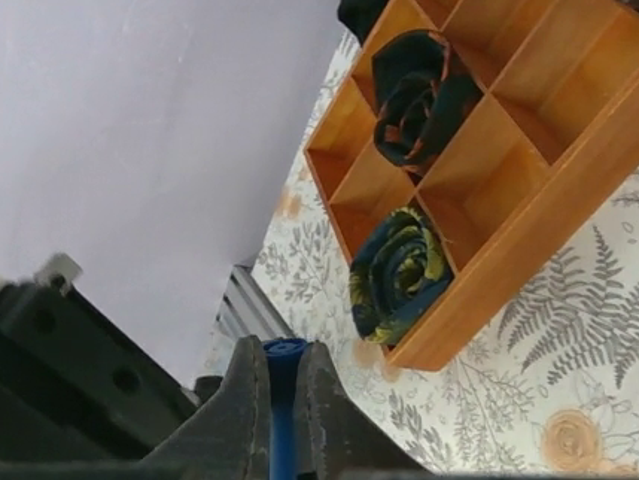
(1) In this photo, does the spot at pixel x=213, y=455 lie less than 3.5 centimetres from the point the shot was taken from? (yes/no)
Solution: No.
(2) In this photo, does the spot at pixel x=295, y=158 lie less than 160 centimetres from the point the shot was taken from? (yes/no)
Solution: Yes.
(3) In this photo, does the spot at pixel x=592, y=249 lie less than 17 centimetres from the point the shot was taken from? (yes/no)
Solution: No.
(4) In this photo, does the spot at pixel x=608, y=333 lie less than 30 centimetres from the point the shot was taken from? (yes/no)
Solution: No.
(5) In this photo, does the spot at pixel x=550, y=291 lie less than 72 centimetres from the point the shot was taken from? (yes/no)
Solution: Yes.
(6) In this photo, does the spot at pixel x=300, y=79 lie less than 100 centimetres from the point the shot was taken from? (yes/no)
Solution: Yes.
